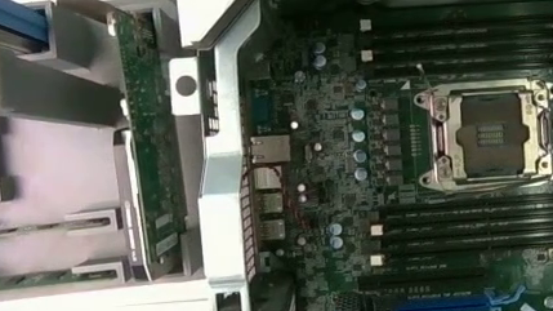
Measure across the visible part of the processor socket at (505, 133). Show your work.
Actual size ≈ 8.4 cm
Endpoints: (431, 139), (550, 131)
Size in pixels = √((550 − 431)² + (139 − 131)²) = 119 px
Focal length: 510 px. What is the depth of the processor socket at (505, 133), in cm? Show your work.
Distance = focal length × actual size ÷ size in pixels = 510 × 8.4 ÷ 119 = 36.0 cm
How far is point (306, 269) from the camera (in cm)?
35.4
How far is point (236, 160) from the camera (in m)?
0.215
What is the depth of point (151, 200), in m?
0.300
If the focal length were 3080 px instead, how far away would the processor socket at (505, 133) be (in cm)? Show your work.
Distance = focal length × actual size ÷ size in pixels = 3080 × 8.4 ÷ 119 = 217.4 cm
